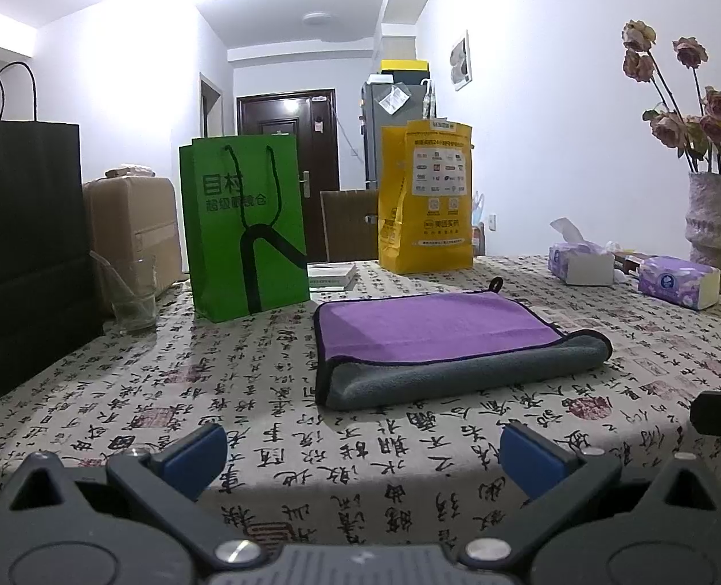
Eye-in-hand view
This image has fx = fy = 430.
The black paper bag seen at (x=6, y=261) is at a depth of 378 mm.
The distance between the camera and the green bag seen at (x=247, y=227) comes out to 618 mm.
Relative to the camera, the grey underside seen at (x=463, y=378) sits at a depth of 365 mm.
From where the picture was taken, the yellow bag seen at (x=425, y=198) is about 819 mm away.
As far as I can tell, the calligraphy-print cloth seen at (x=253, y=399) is 374 mm from the camera.
